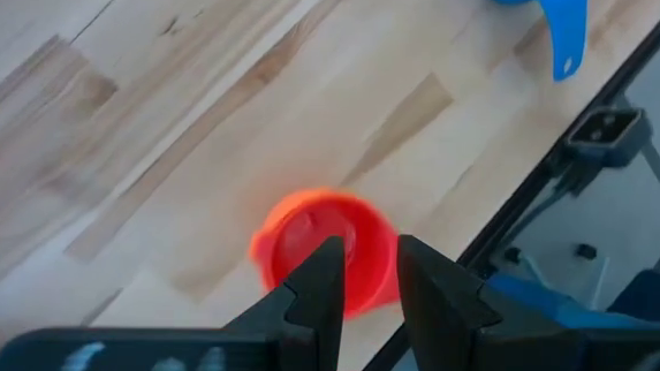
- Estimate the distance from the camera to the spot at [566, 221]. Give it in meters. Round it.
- 1.43 meters
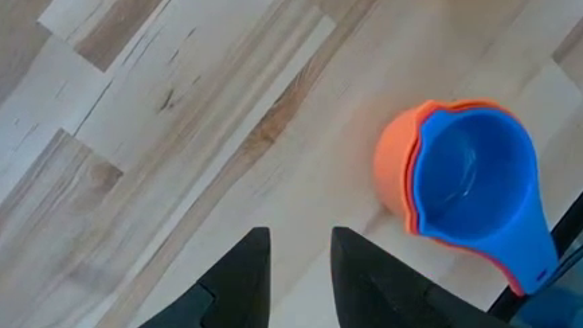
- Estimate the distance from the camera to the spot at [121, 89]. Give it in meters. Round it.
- 0.25 meters
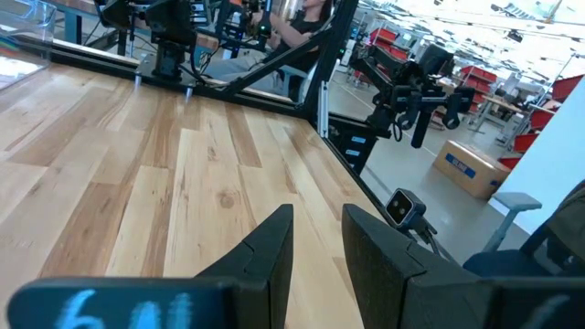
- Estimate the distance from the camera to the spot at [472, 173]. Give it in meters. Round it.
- 3.43 meters
